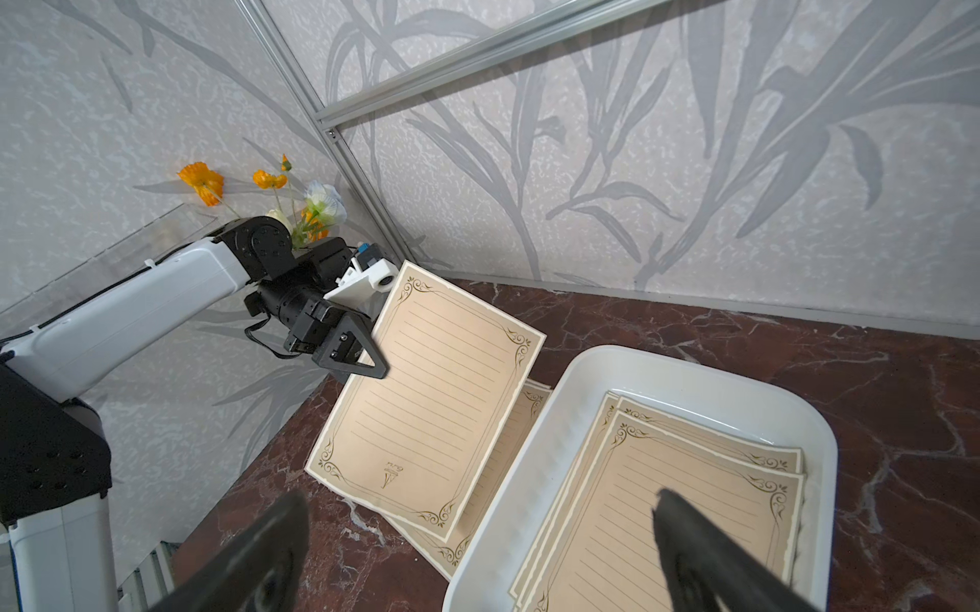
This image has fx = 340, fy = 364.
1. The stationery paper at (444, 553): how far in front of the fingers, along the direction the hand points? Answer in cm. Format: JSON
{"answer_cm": 19.1}
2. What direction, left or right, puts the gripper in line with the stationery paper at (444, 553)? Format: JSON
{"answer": "left"}
